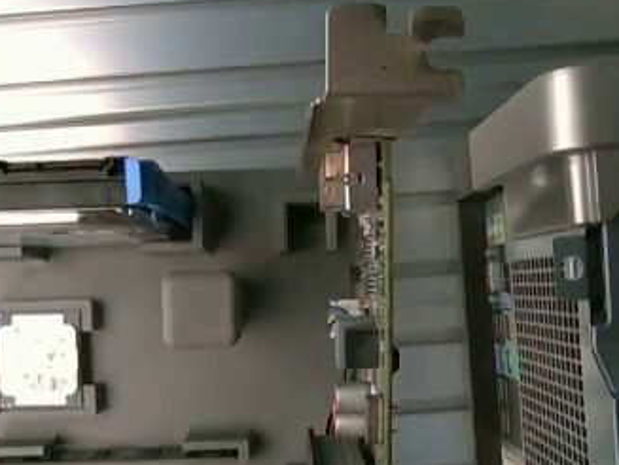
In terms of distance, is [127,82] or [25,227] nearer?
[25,227]

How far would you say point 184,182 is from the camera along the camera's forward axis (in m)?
0.388

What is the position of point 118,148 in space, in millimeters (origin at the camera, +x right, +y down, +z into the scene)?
(-110, -48, 436)

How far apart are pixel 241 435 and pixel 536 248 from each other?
191 mm

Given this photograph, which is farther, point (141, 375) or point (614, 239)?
point (141, 375)

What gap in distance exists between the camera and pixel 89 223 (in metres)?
0.296

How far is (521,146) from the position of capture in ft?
0.983

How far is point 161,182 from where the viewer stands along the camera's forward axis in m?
0.290

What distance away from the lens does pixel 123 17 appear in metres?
0.441

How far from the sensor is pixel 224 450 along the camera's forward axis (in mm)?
398

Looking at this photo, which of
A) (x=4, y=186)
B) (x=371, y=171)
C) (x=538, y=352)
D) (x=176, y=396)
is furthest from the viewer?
(x=176, y=396)

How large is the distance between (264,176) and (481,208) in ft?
0.404

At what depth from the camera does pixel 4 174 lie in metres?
0.276

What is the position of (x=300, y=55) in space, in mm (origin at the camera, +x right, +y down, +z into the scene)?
(-5, -101, 440)

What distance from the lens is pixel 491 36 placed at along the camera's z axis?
0.441m

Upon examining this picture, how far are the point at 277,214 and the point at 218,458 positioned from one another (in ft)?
0.439

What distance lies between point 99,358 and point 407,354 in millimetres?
177
